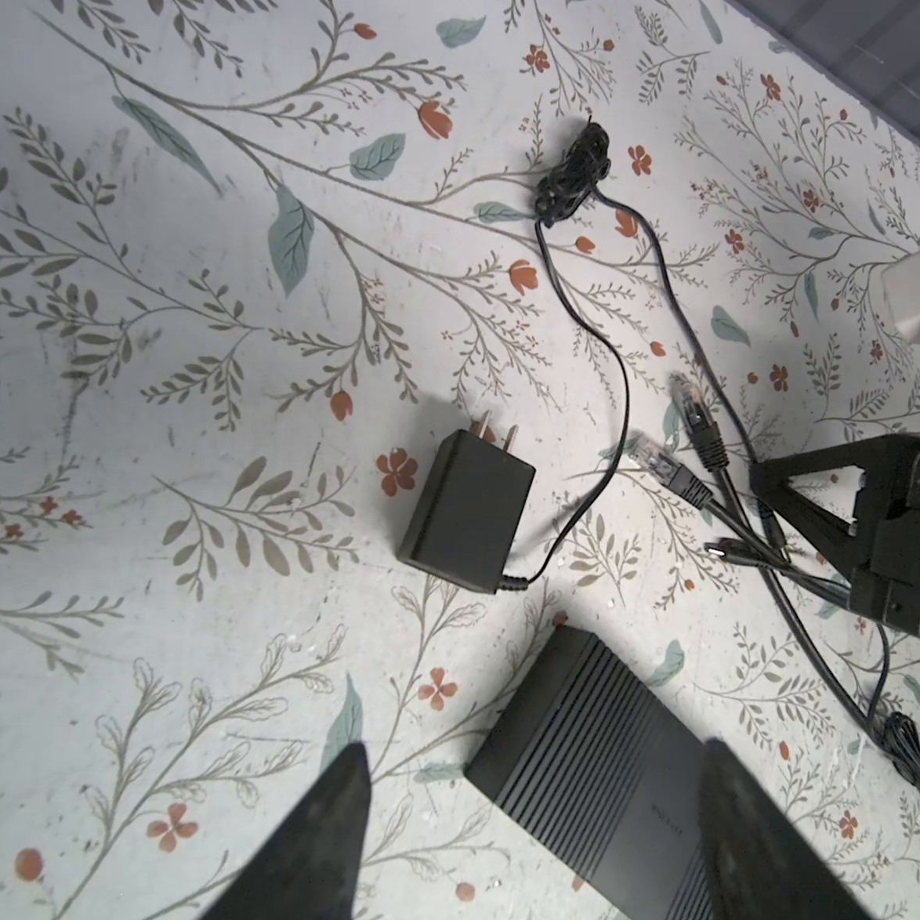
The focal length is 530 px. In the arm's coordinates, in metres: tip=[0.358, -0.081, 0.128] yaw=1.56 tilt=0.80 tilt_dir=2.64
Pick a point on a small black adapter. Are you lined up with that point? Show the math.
Small black adapter: pixel (466, 517)
Going straight down, the gripper lands at: (393, 684)
Offset right in the picture ≈ 0.018 m
Offset up in the picture ≈ 0.055 m
Picture right, in the arm's axes = (cos(yaw), sin(yaw)) = (cos(1.56), sin(1.56)) = (0.011, 1.000)
Picture up, in the arm's axes = (-sin(yaw), cos(yaw)) = (-1.000, 0.011)
Move = offset right × picture right + offset up × picture up = 0.018 × (0.011, 1.000) + 0.055 × (-1.000, 0.011) = (-0.055, 0.019) m
New position = tip + move = (0.358, -0.081) + (-0.055, 0.019) = (0.303, -0.062) m
Length of the move = √((-0.055)² + 0.019²) = 0.058 m
Lined up (within 0.02 m)? 0.058 ≥ 0.02, so no
